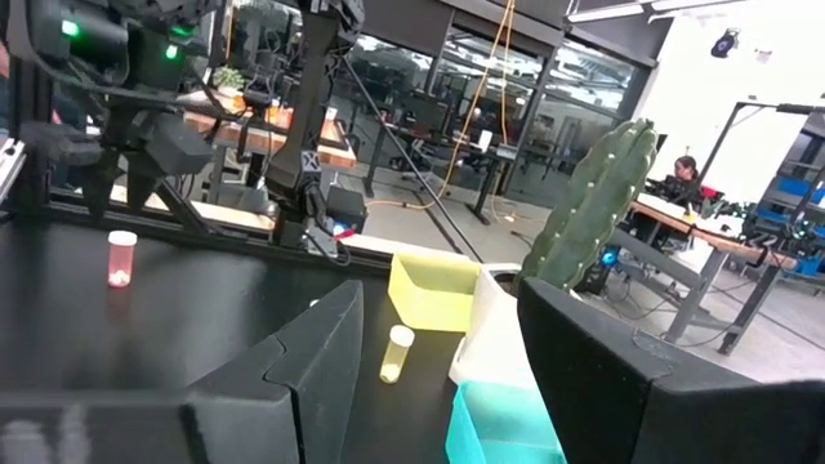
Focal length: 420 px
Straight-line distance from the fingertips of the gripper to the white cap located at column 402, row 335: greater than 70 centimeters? Nope.
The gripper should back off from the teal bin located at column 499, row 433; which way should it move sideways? left
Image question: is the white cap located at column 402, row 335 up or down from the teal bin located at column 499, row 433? up
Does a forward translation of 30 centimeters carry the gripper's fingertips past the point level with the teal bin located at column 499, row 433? Yep.
